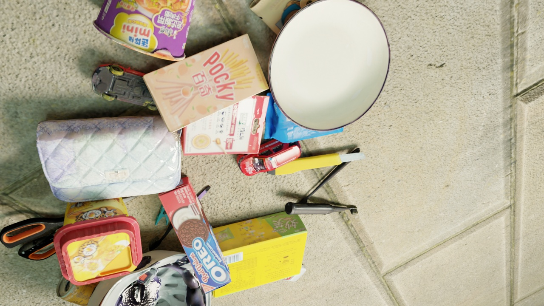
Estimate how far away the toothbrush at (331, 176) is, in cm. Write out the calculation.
Opposite edges: (301, 203), (359, 148)
Physical span across the line of sight ≈ 16.7 cm
Span in pixels = √((359 − 301)² + (203 − 148)²) = 80 px
Focal length ≈ 390 px
Depth = focal length × physical span ÷ span in pixels = 390 × 16.7 ÷ 80 = 81.4 cm
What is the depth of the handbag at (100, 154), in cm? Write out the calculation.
Opposite edges: (40, 161), (182, 152)
Physical span across the line of sight ≈ 21.3 cm
Span in pixels = √((182 − 40)² + (161 − 152)²) = 142 px
Depth = focal length × physical span ÷ span in pixels = 390 × 21.3 ÷ 142 = 58.5 cm
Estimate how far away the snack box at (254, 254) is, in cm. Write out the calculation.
Opposite edges: (213, 296), (299, 217)
Physical span across the line of sight ≈ 25.5 cm
Span in pixels = √((299 − 213)² + (296 − 217)²) = 117 px
Depth = focal length × physical span ÷ span in pixels = 390 × 25.5 ÷ 117 = 85.0 cm
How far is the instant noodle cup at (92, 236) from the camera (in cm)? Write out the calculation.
Opposite edges: (53, 241), (141, 241)
Physical span across the line of sight ≈ 13.9 cm
Span in pixels = 141 − 53 = 88 px
Depth = focal length × physical span ÷ span in pixels = 390 × 13.9 ÷ 88 = 61.6 cm
